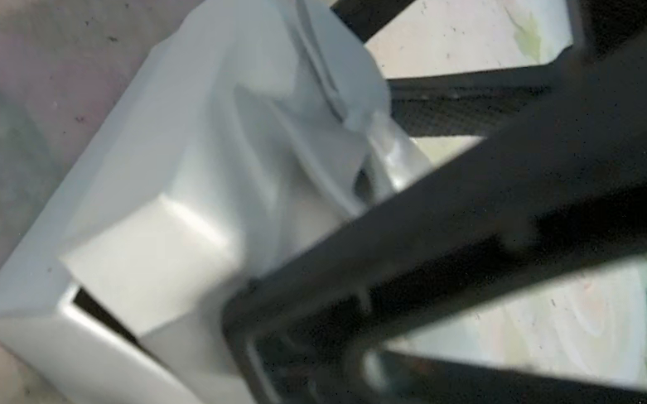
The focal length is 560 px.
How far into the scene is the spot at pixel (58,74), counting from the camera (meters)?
Roughly 0.10 m.

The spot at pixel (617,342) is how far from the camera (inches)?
Approximately 14 in.

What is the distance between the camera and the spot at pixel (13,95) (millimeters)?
91 mm, roughly.

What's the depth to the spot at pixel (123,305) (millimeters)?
Close to 74 mm.

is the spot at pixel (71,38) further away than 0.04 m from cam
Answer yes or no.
yes

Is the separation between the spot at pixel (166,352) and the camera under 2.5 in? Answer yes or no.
no

